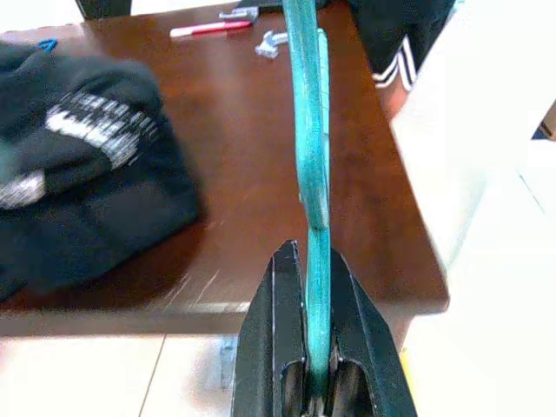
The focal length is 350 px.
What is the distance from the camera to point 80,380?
3.085 feet

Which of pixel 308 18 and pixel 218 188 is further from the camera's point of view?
pixel 218 188

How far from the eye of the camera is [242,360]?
0.068 meters

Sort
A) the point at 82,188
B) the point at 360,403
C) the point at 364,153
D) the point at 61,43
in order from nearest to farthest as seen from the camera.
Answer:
the point at 360,403 → the point at 82,188 → the point at 364,153 → the point at 61,43

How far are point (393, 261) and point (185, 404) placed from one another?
832mm

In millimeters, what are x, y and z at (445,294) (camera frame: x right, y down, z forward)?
(97, 51, 203)

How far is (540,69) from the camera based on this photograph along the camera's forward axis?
31.7 centimetres

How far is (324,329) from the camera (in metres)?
0.071

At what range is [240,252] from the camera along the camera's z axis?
24.7cm

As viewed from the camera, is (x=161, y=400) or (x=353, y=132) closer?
(x=353, y=132)

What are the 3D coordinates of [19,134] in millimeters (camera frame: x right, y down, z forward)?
(-134, -37, 183)

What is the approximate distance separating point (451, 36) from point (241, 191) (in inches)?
16.96

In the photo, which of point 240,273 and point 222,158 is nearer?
point 240,273

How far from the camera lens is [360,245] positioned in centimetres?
23.2

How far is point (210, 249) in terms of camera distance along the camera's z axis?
0.828ft

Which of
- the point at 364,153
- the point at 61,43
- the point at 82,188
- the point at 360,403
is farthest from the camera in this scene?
the point at 61,43

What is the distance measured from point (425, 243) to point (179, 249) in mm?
169

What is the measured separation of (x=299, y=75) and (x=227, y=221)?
21.2 cm

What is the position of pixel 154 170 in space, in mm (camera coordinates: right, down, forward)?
(-85, -23, 244)

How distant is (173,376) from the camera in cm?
90.9

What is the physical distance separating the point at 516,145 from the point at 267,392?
35.6 cm

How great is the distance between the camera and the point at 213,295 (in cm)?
22.4

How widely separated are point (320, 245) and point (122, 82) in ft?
0.658
